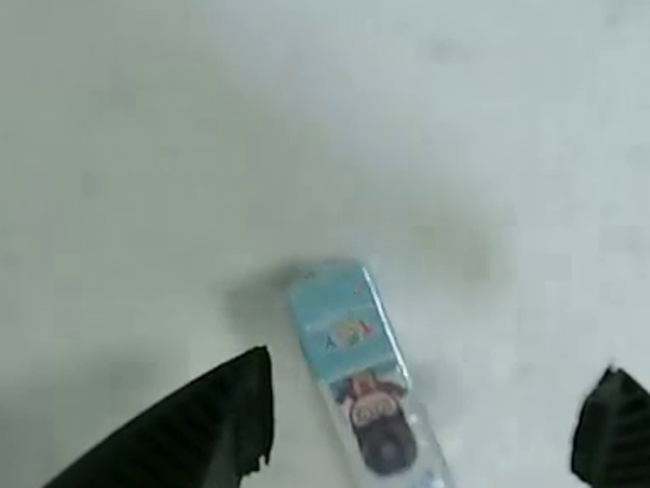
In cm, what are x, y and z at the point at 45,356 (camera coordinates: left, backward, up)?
(5.3, -14.5, -2.1)

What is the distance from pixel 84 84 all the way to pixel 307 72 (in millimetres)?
43

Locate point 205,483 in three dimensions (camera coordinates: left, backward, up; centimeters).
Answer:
(1.6, -10.1, -3.2)

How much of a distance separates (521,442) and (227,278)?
0.07m

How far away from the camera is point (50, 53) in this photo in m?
0.15

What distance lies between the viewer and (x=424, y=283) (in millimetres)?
149

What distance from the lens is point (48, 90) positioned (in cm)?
14.6

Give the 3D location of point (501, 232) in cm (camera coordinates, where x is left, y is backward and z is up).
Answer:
(-3.4, -15.0, 0.2)

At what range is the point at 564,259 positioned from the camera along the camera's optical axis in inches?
5.93

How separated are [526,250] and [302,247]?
0.04 meters

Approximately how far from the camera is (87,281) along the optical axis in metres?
0.15

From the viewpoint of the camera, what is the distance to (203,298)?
14.7cm

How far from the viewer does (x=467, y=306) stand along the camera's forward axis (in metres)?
0.15

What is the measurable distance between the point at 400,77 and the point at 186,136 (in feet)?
0.14

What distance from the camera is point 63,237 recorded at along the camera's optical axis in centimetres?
14.6

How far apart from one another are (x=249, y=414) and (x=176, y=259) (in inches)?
1.47

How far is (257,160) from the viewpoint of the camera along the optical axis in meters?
0.15

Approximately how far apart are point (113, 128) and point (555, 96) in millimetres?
86
